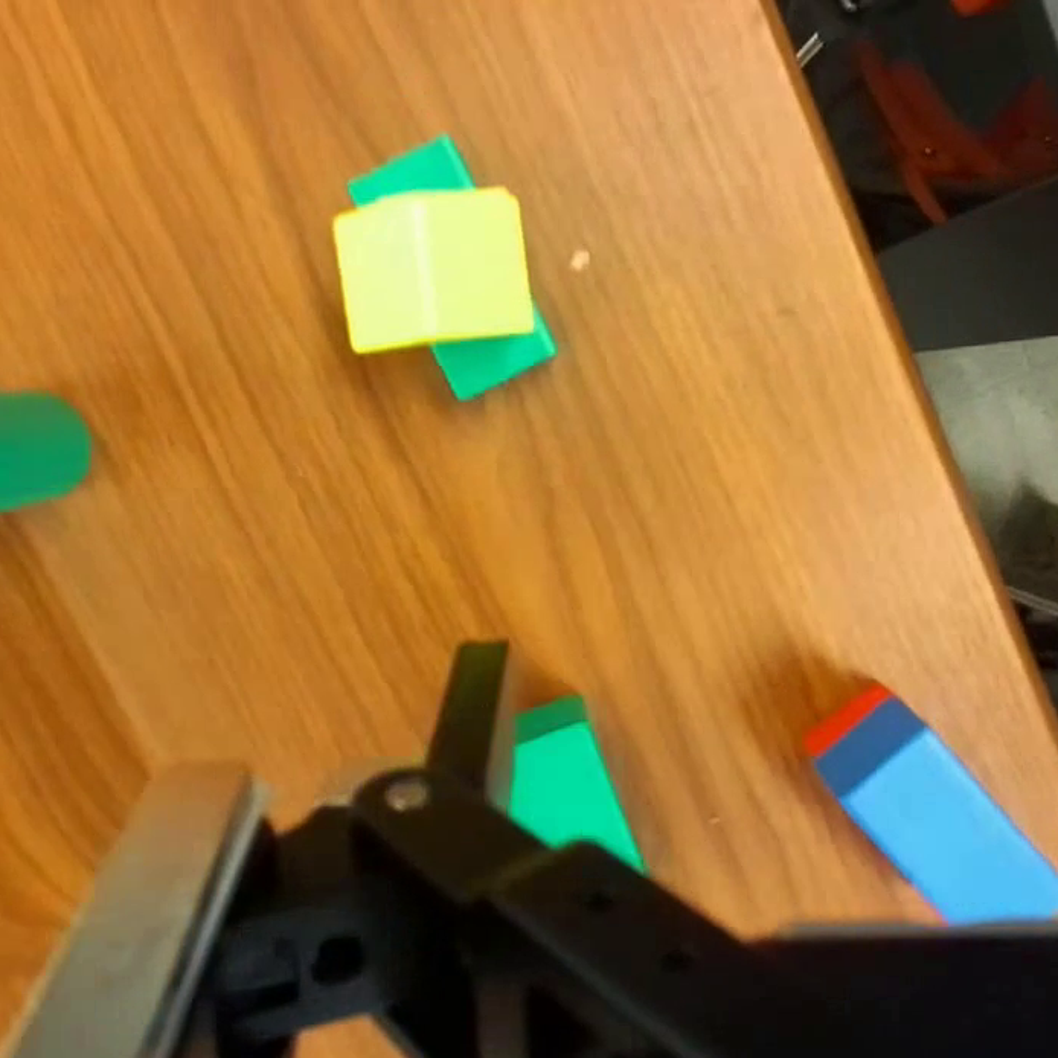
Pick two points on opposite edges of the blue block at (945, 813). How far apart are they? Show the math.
Physical span: about 3.2 cm
Opposite edges: (890, 862), (979, 784)
Apparent span = sqrt((979 - 890)^2 + (862 - 784)^2) = 118 px
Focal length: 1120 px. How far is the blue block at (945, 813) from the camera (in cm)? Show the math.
Distance = focal length * physical span / apparent span = 1120 * 3.2 / 118 = 30.4 cm
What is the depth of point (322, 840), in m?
0.11
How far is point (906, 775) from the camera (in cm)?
29.5
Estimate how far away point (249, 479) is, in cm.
31.4
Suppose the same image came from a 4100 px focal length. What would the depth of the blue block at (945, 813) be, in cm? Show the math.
Distance = focal length * physical span / apparent span = 4100 * 3.2 / 118 = 111.2 cm
